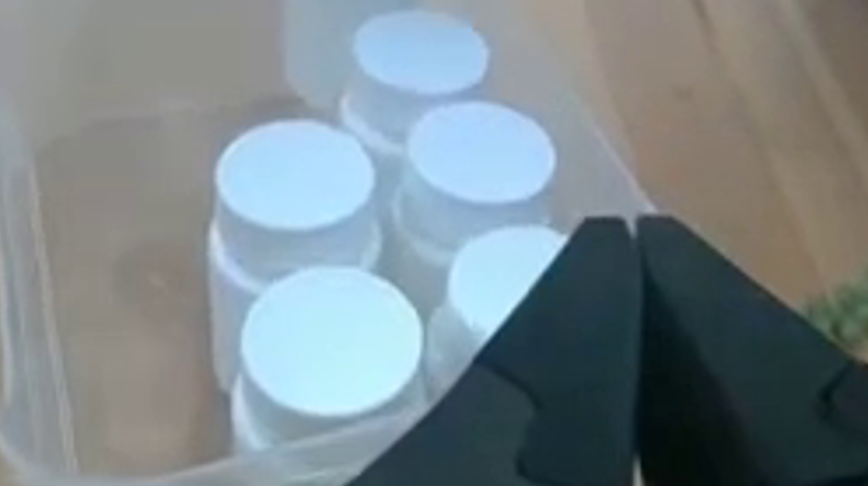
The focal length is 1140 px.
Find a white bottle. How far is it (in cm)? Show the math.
Location: (292, 218)
Endpoints: (208, 255), (379, 255)
Apparent size = 379 - 208 = 171 px
True size ≈ 3.9 cm
Depth = focal length * true size / apparent size = 1140 * 3.9 / 171 = 26.0 cm
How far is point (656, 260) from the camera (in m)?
0.093
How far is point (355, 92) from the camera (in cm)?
30.0
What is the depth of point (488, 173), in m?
0.266
